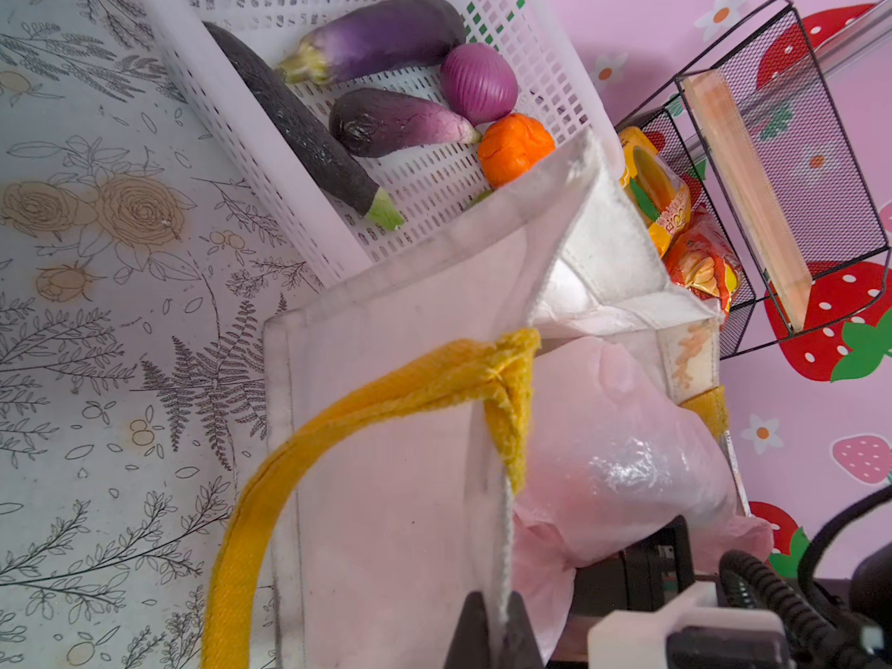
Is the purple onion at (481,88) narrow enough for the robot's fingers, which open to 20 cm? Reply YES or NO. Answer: YES
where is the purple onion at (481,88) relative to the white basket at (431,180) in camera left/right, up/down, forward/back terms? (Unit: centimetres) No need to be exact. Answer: right: 5 cm; up: 7 cm; back: 1 cm
